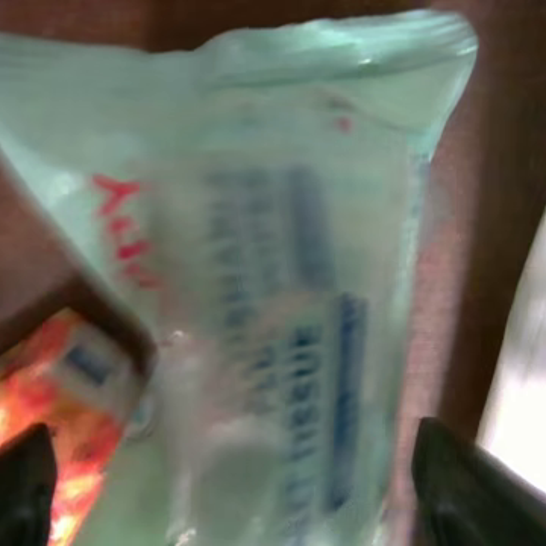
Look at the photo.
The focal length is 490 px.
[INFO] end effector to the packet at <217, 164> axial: 3 centimeters
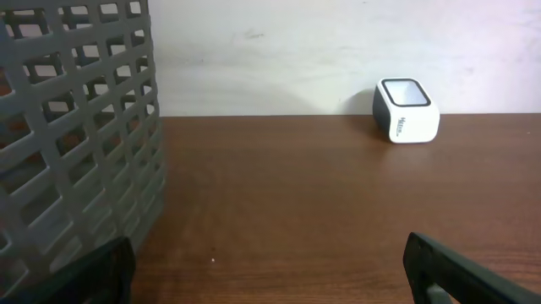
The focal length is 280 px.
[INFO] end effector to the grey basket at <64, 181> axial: 7 centimeters
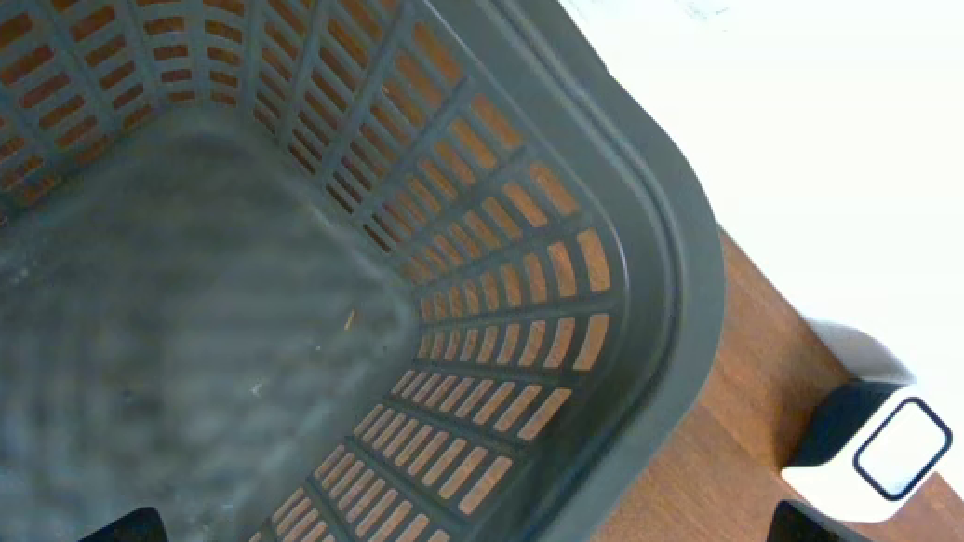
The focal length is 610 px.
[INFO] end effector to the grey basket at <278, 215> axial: 34 centimeters
